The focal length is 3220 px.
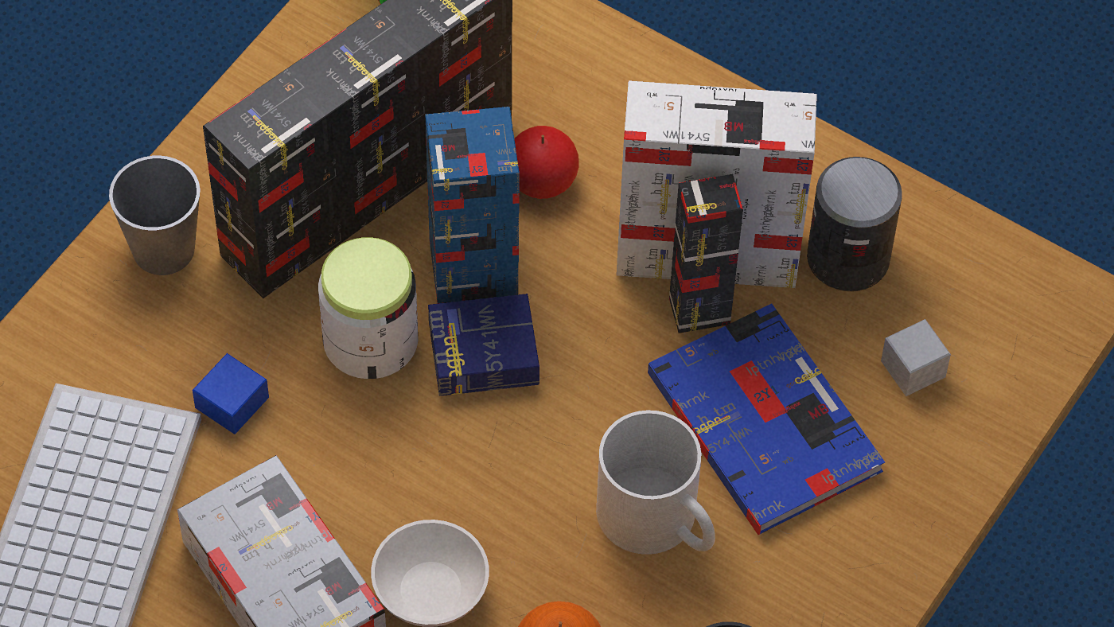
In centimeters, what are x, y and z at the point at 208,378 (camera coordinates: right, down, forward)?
(-29.9, 5.6, 275.4)

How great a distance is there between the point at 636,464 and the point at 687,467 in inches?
2.16

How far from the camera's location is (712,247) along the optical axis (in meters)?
2.716

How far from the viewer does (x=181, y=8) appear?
3.957 metres

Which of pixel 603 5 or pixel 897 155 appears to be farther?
pixel 897 155

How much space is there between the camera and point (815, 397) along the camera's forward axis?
2.771 meters

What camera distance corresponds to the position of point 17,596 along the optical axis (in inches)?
104.61

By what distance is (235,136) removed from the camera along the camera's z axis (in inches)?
105.75

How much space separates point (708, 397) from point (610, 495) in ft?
0.545

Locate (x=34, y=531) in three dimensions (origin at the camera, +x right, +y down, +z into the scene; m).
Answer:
(-0.437, 0.182, 2.690)

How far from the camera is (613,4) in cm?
397.0

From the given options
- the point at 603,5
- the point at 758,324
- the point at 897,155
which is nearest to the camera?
the point at 758,324

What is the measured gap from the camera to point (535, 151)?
2853 millimetres

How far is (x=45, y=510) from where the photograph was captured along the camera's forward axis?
2.701m

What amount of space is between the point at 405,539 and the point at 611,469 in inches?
7.29

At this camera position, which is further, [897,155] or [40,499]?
[897,155]

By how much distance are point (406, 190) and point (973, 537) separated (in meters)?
0.597
